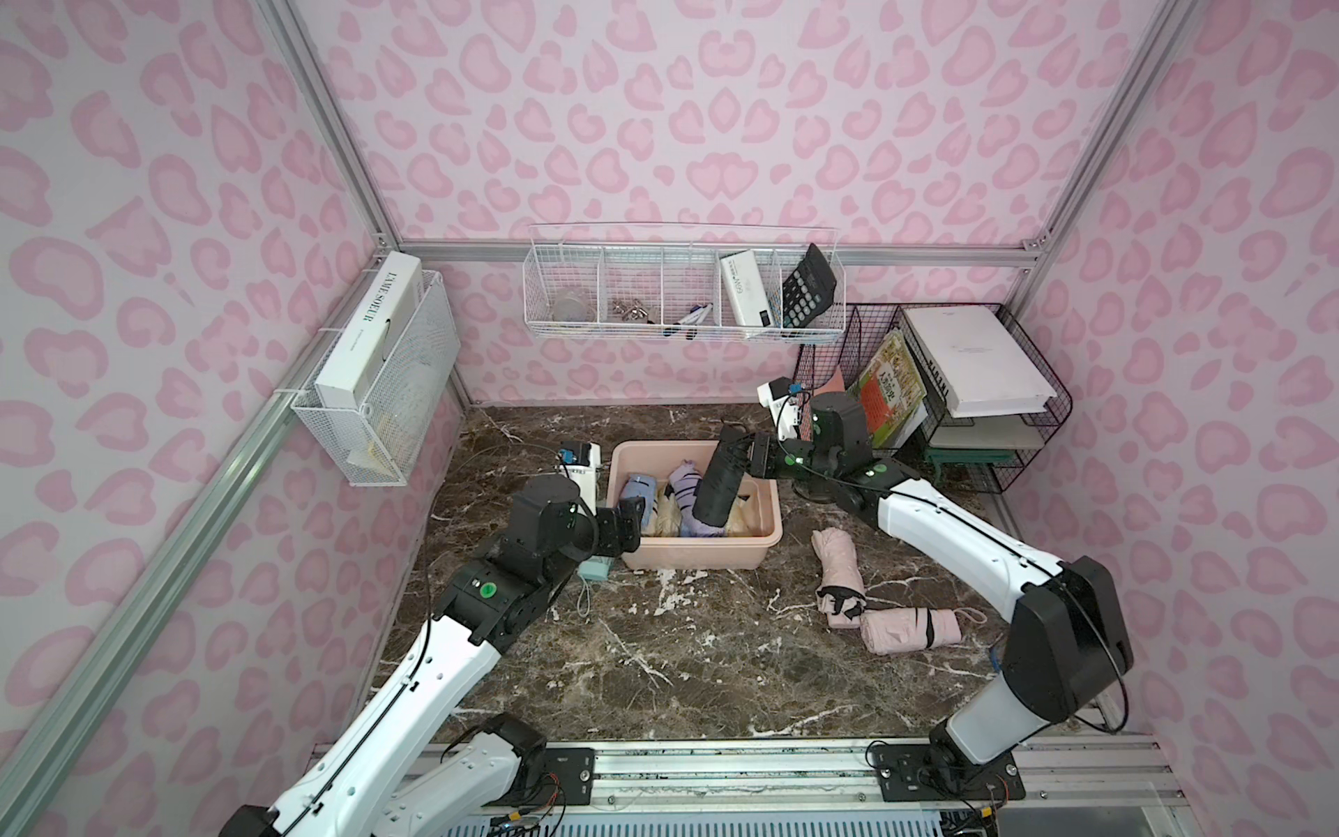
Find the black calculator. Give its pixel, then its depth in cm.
(804, 293), 93.9 cm
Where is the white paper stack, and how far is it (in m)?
(976, 365), 0.953 m
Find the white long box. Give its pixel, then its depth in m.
(358, 357), 0.687 m
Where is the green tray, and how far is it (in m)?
(952, 441), 0.941 m
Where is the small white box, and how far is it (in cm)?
(745, 288), 93.1 cm
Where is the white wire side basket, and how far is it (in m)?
(373, 414), 0.709 m
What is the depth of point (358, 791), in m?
0.395
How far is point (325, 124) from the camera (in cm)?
78.3
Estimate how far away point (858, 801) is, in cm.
73.1
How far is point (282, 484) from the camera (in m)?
0.733
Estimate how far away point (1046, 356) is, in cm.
96.9
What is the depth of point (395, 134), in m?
0.831
